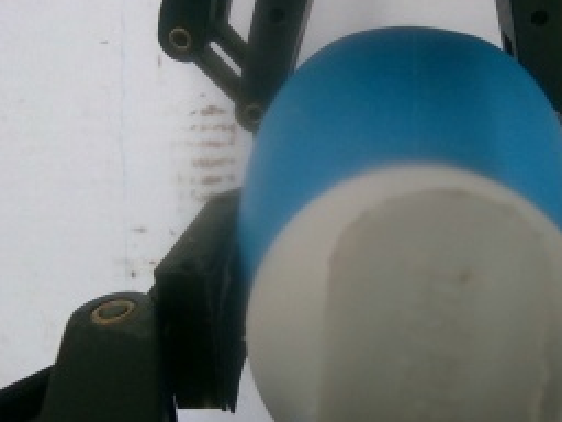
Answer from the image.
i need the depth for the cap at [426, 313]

~0.061 meters.

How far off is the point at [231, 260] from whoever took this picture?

~0.086 meters.

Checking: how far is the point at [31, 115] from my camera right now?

~0.344 meters.

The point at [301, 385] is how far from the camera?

~0.067 meters.

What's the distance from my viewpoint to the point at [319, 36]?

~0.296 meters.

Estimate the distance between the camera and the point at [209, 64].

~0.114 meters.

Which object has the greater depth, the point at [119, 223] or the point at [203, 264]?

The point at [119, 223].

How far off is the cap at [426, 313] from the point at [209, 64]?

~0.080 meters.

